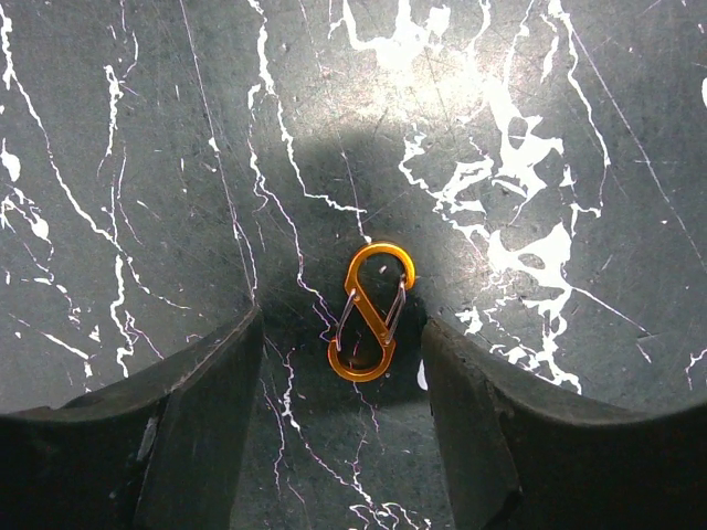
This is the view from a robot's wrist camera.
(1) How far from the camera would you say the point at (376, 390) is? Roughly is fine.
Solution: 161 millimetres
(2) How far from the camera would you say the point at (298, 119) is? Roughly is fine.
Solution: 137 millimetres
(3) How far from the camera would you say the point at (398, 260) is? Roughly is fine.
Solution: 148 millimetres
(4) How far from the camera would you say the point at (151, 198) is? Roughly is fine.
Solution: 145 millimetres
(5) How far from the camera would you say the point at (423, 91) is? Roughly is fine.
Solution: 134 millimetres
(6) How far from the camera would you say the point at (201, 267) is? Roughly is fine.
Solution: 150 millimetres
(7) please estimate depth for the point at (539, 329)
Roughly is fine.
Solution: 152 millimetres
